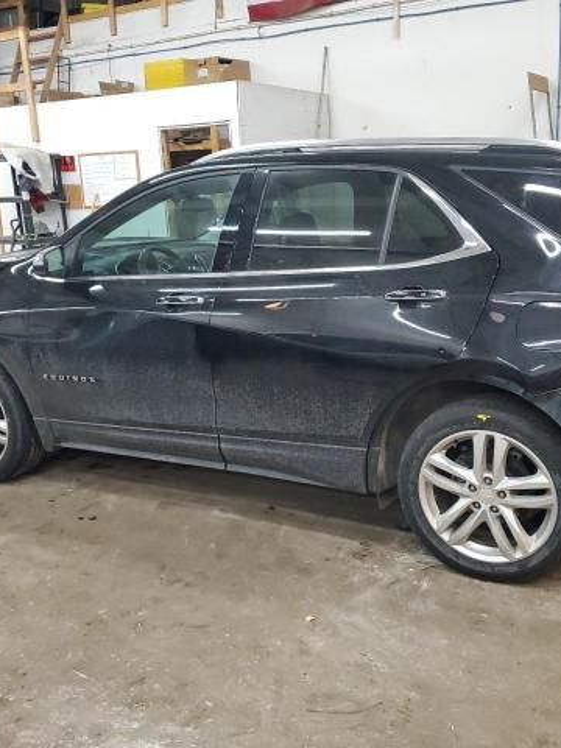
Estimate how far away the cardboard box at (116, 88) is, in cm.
818.8
